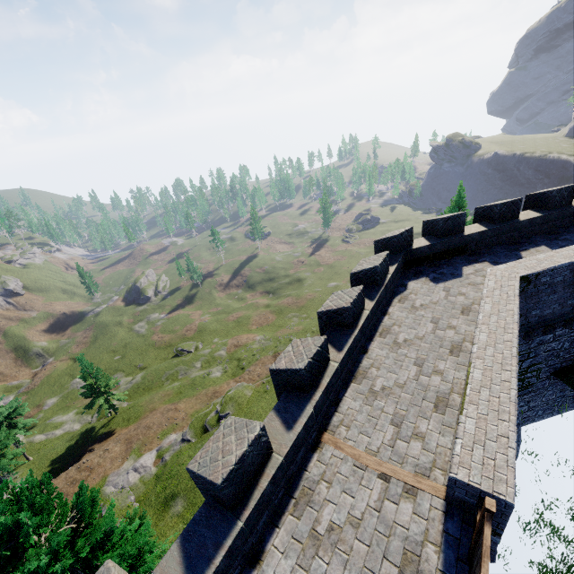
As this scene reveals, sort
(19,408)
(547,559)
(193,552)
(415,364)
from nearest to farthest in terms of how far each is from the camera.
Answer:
(193,552) < (415,364) < (547,559) < (19,408)

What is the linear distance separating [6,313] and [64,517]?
83257mm

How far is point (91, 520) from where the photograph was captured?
11508mm

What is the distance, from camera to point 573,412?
1285 centimetres

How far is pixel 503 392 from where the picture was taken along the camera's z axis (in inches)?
260

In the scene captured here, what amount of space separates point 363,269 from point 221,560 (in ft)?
30.8

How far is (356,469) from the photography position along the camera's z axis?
6707mm

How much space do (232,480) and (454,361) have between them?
7.22m

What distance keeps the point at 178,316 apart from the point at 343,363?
219 feet

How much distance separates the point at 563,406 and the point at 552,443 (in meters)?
1.84

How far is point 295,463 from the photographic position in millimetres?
6730

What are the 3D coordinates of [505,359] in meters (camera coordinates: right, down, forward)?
(5.61, 1.86, 7.38)

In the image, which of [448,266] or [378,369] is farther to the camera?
[448,266]

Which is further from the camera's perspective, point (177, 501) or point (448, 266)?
point (177, 501)

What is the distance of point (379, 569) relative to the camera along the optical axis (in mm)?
5219

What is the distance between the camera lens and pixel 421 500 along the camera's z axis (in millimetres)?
5980

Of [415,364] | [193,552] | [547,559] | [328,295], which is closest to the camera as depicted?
[193,552]

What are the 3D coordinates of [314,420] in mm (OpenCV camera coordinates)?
(690, 3357, 7234)

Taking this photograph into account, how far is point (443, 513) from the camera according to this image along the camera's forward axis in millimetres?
5742

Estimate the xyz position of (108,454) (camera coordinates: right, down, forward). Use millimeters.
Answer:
(-19608, 18422, 31609)

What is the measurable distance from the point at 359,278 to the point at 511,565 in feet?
37.9

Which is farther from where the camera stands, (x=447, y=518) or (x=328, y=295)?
(x=328, y=295)

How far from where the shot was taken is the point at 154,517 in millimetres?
21344
